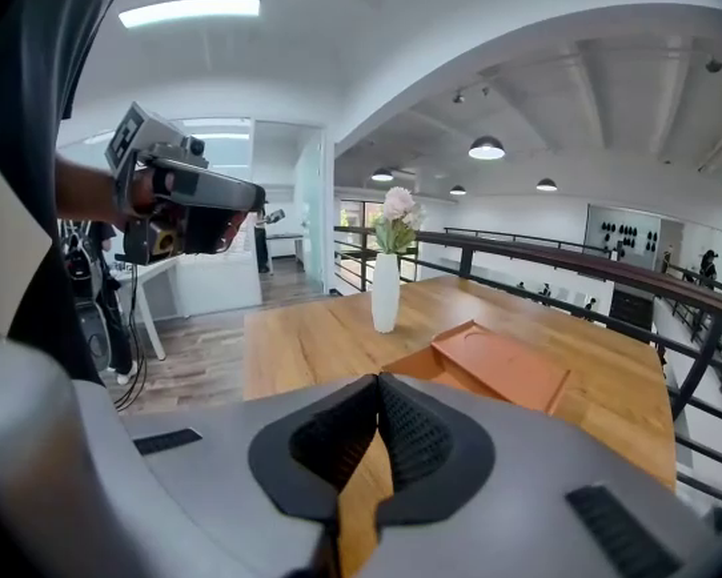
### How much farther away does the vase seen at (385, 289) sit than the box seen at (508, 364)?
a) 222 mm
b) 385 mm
a

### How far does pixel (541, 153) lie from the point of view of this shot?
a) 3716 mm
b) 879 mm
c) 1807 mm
a

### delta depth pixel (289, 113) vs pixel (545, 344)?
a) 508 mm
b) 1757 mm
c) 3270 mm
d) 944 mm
b

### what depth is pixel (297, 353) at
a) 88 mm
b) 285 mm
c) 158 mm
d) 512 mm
d

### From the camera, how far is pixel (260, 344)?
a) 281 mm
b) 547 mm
b

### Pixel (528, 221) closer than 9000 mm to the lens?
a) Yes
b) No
a

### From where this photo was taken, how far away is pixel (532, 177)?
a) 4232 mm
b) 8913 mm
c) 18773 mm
a

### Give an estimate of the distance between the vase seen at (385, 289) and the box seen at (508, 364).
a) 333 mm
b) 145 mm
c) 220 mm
a

